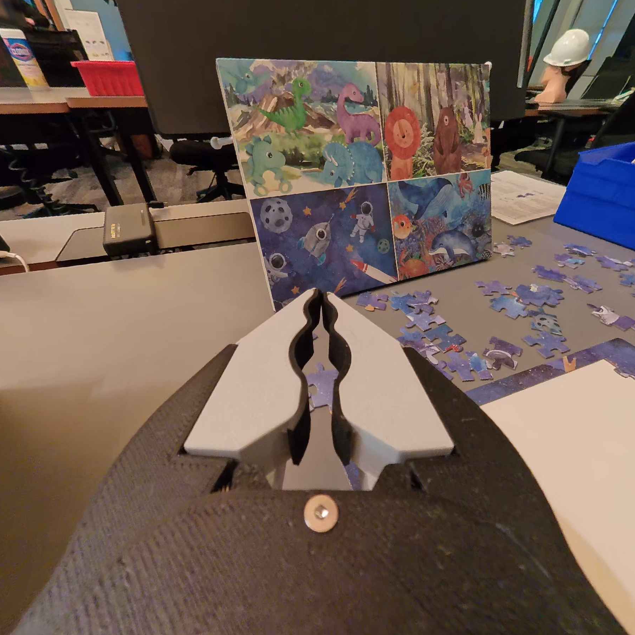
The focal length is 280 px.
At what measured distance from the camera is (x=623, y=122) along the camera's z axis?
1460 millimetres

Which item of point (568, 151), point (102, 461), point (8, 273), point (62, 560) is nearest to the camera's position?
point (62, 560)

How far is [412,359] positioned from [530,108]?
2597mm

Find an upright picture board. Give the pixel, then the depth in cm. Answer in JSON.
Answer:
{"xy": [354, 171], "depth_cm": 29.5}

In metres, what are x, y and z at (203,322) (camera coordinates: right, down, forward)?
(-0.114, 0.006, 0.289)

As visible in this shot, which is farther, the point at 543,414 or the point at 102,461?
the point at 543,414

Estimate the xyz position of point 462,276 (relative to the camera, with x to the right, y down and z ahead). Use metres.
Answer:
(0.183, -0.051, 0.352)

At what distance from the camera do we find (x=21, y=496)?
0.573ft

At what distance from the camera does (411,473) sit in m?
0.059

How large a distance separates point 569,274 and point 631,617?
13.63 inches

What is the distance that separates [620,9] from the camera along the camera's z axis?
4.338m

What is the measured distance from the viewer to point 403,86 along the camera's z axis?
29.5cm

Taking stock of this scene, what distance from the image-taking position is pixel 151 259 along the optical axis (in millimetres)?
381

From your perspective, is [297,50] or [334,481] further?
[297,50]

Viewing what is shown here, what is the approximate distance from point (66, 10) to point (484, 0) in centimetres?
458.2

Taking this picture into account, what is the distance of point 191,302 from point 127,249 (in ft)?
0.491

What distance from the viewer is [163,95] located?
9.75 inches

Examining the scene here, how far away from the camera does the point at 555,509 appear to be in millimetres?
164
